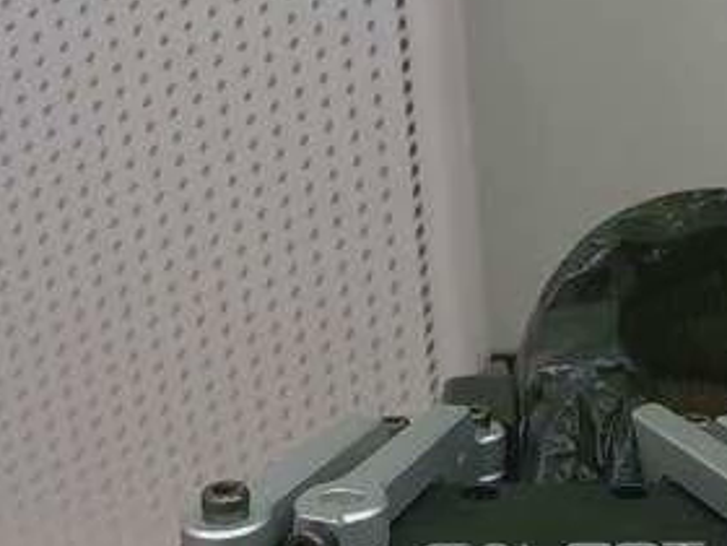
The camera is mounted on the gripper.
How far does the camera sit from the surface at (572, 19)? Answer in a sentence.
In this image, the depth of the surface at (572, 19) is roughly 112.9 centimetres.

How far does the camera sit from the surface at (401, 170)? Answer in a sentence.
In this image, the depth of the surface at (401, 170) is roughly 66.4 centimetres.

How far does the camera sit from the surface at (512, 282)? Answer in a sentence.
In this image, the depth of the surface at (512, 282) is roughly 123.6 centimetres.

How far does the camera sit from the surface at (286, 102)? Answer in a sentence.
In this image, the depth of the surface at (286, 102) is roughly 66.2 centimetres.

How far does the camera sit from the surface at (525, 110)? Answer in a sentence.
In this image, the depth of the surface at (525, 110) is roughly 117.0 centimetres.

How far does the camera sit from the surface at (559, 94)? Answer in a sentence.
In this image, the depth of the surface at (559, 94) is roughly 115.8 centimetres.

